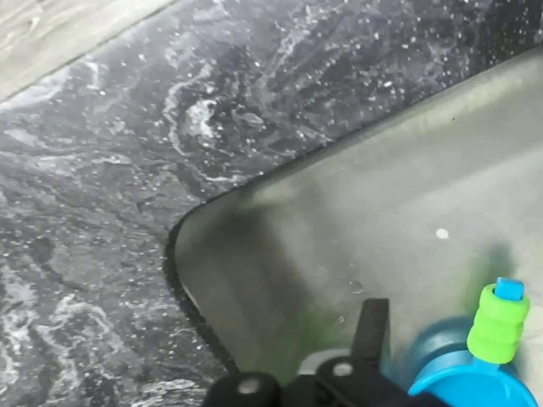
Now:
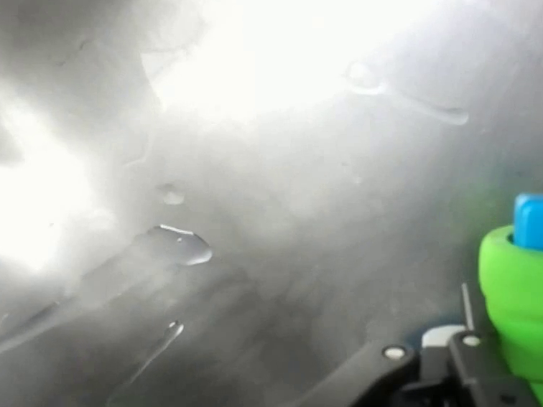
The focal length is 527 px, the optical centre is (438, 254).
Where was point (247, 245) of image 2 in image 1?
[378, 283]
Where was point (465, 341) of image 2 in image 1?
on the gripper
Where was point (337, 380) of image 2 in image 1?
on the gripper
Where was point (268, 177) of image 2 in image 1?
[394, 258]
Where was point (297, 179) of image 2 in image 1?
[406, 261]
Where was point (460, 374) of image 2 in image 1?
on the gripper
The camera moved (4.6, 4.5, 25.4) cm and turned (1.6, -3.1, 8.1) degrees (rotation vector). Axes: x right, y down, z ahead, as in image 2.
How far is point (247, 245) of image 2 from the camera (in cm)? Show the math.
In image 1: (378, 283)
Lens distortion: small
With the camera's turn undone = (378, 283) rotated by (-1.6, 3.1, -8.1) degrees = (412, 304)
Shift in x = 412 - 247 = 165 px
Pixels from centre = 412 - 438 = -26 px
Depth = (focal length × move right - pixels from centre × move ahead) / shift = (527 × 4.6 - (-26) × 25.4) / 165 = (2424.2 - (-660.4)) / 165 = 3084.6 / 165 = 18.7 cm
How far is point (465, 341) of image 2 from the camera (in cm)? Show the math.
In image 1: it moves with the camera, so can't triangulate
Depth by eye ≈ 12.7 cm
